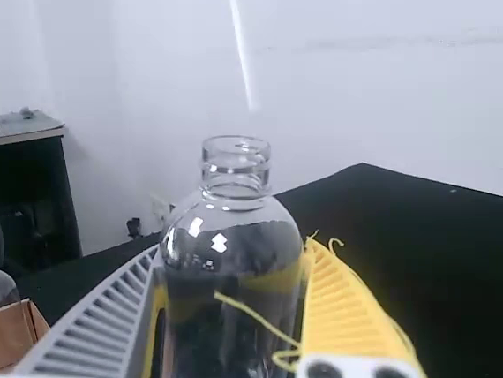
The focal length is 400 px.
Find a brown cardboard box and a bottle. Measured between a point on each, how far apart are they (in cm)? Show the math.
Brown cardboard box: at (8, 331), depth ~ 29.1 cm
Bottle: at (231, 241), depth ~ 10.8 cm
Difference in the image plane ~ 18.3 cm
Depth difference = 29.1 - 10.8 = 18.3 cm
Total distance = sqrt(difference in the image plane**2 + depth difference**2) = sqrt(18.3**2 + 18.3**2) = 25.9 cm
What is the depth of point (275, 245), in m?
0.109
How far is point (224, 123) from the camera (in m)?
1.140
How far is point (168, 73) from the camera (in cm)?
128.7
